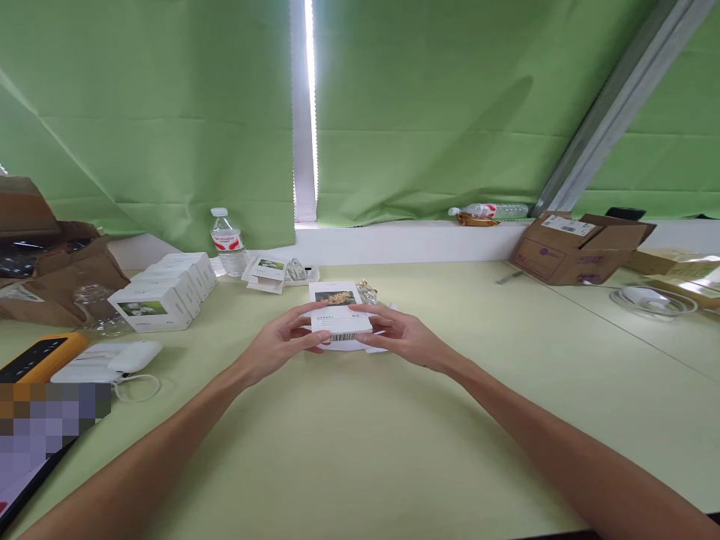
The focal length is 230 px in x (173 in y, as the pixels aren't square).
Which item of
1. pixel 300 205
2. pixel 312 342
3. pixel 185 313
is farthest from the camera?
pixel 300 205

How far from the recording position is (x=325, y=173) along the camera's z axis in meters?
0.590

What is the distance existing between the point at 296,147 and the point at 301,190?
12.0cm

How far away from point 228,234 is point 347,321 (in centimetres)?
39.3

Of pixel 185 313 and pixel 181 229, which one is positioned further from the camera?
pixel 181 229

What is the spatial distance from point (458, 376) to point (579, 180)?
2.546ft

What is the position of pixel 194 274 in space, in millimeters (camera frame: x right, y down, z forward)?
(-338, 13, 449)

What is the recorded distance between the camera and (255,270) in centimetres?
52.1

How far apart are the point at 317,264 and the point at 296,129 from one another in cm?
40.8

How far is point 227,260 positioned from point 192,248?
0.090m

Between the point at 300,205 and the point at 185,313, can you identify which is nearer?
the point at 185,313

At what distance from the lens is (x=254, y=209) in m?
0.511

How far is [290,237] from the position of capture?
23.06 inches

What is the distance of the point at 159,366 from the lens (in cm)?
33.3

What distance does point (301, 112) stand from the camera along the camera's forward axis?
471mm

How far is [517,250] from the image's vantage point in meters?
0.709

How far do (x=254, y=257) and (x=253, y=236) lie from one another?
7.8 cm

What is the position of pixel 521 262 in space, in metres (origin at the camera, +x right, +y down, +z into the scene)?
(0.447, -0.031, 0.700)

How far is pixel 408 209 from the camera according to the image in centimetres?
69.1

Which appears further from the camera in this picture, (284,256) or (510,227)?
(510,227)

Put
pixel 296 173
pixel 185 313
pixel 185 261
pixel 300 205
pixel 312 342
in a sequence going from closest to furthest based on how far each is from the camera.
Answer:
pixel 312 342, pixel 185 313, pixel 185 261, pixel 296 173, pixel 300 205

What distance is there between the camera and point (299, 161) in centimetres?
53.6

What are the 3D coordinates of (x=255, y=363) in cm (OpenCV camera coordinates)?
(-12.1, 14.1, 26.2)
